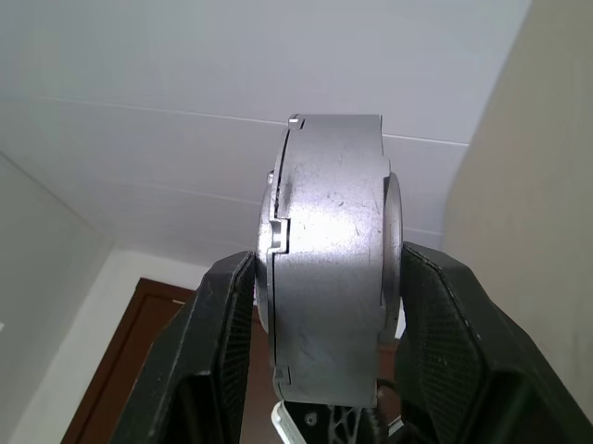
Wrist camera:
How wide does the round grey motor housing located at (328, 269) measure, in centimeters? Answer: 3.7 centimeters
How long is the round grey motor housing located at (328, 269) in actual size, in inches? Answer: 3.4 inches
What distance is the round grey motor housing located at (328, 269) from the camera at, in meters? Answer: 0.092 meters
